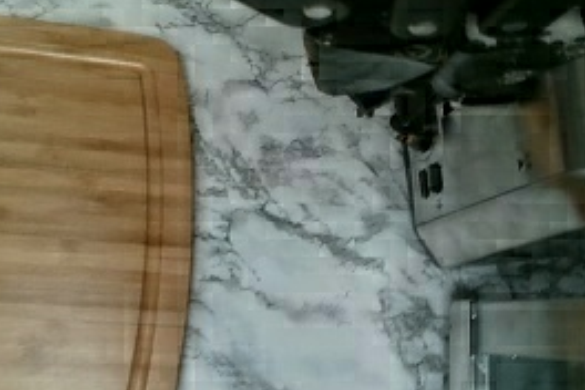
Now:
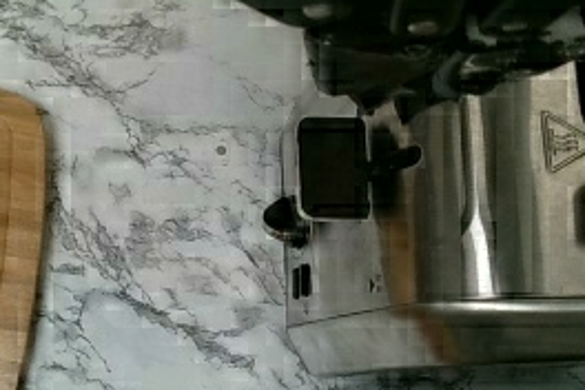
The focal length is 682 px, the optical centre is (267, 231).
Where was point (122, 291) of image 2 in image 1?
[262, 208]
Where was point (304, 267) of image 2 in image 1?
[433, 166]
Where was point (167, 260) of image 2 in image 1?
[297, 177]
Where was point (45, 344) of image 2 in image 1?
[202, 260]
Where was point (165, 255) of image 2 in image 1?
[295, 173]
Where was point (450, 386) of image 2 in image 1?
[567, 271]
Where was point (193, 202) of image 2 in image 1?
[315, 122]
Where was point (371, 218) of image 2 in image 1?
[510, 106]
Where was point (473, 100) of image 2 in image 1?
out of view
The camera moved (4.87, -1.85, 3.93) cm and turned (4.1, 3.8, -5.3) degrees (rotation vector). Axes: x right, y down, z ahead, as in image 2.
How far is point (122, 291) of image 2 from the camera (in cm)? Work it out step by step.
In image 1: (262, 208)
Lens distortion: small
Without the rotation = (262, 208) rotated by (-4.1, -3.8, 5.3) degrees = (217, 254)
Disparity in x = 217 - 122 = 95 px
Pixels from centre = 217 - 267 = -50 px
Depth = (focal length * move right - pixels from centre * move ahead) / disparity = (682 * 4.87 - (-50) * 3.93) / 95 = (3321.34 - (-196.5)) / 95 = 3517.84 / 95 = 37.0 cm
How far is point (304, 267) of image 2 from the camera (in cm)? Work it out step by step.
In image 1: (433, 166)
Lens distortion: small
Without the rotation = (433, 166) rotated by (-4.1, -3.8, 5.3) degrees = (388, 229)
Disparity in x = 388 - 304 = 84 px
Pixels from centre = 388 - 267 = 121 px
Depth = (focal length * move right - pixels from centre * move ahead) / disparity = (682 * 4.87 - 121 * 3.93) / 84 = (3321.34 - 475.53) / 84 = 2845.81 / 84 = 33.9 cm
